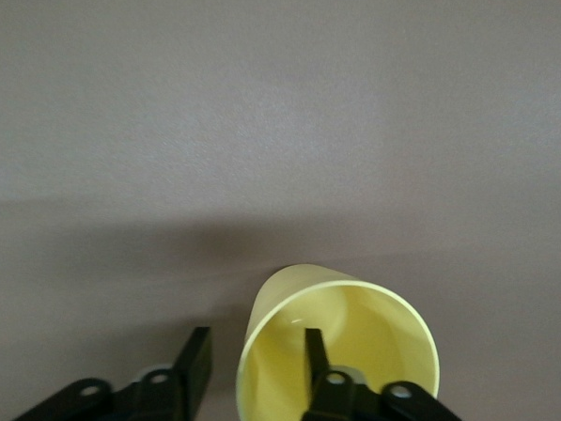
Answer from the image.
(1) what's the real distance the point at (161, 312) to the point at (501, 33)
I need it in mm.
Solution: 259mm
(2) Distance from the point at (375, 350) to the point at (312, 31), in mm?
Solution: 173mm
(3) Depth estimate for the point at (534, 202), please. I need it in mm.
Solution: 227mm
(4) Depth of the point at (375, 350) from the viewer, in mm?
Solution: 176mm
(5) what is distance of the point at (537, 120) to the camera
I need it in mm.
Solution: 224mm
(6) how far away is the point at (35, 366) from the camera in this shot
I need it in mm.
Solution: 196mm
